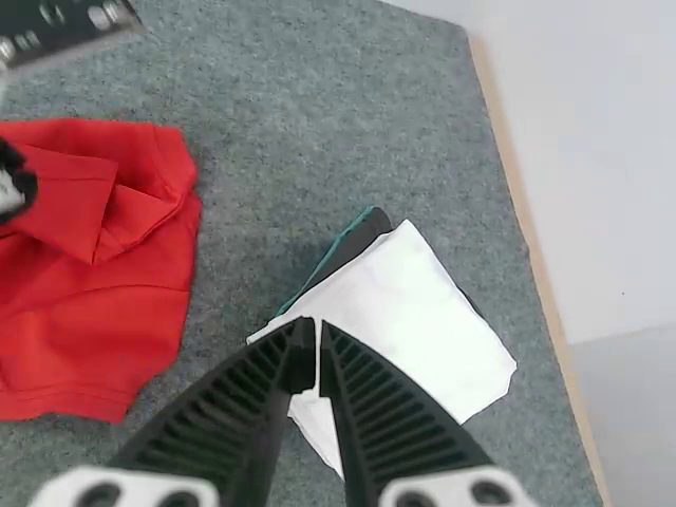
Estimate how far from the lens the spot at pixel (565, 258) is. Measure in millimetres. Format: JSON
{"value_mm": 519}
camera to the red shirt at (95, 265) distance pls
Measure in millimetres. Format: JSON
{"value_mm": 305}
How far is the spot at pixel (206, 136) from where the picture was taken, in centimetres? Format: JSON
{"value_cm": 38.7}
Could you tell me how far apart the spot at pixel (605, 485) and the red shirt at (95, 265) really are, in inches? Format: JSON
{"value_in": 19.6}
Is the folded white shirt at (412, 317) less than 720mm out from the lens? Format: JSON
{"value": true}
